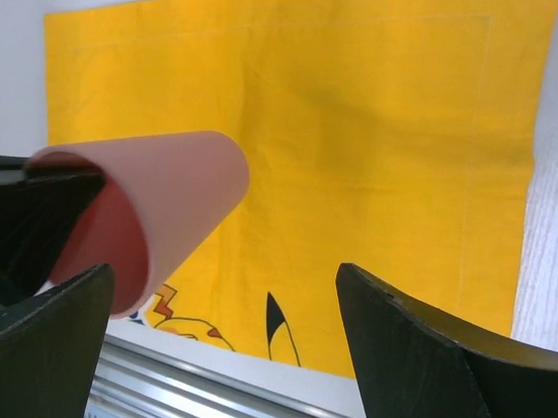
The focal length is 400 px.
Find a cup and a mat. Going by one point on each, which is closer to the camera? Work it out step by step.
Cup: pixel (154, 206), depth ≈ 17.2 cm
Mat: pixel (366, 141), depth ≈ 36.2 cm
Depths: 17.2 < 36.2
Closer to the camera: cup
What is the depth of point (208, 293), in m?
0.460
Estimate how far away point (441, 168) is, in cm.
33.7
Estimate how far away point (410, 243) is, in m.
0.357
